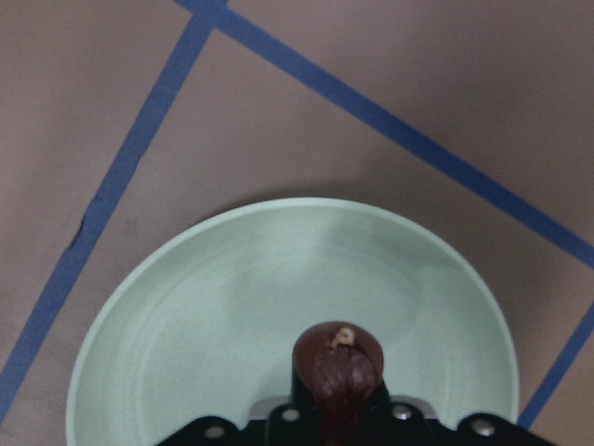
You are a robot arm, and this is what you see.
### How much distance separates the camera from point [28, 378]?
206 mm

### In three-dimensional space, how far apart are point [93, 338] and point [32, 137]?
94 mm

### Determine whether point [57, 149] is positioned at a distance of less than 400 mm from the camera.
yes

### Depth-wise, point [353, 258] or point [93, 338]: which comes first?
point [93, 338]

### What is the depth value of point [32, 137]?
192 mm

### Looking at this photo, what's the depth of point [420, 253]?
206 mm

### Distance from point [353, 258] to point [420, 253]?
33 mm

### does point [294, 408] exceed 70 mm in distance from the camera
yes

